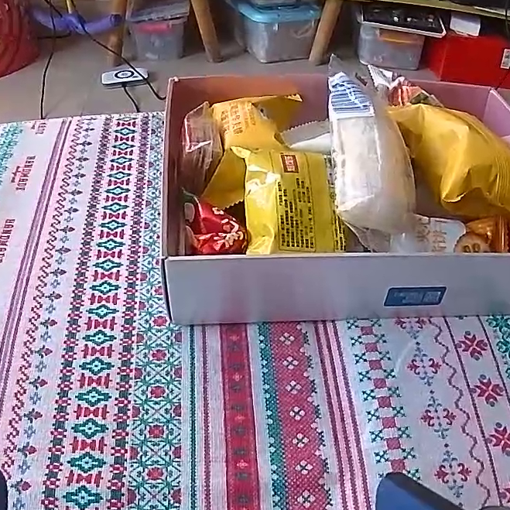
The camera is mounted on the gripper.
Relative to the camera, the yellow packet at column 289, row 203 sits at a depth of 0.273 m.
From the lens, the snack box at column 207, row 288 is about 0.276 m away.
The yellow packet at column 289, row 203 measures 0.045 m across.
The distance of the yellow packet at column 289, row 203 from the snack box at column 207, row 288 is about 0.057 m.
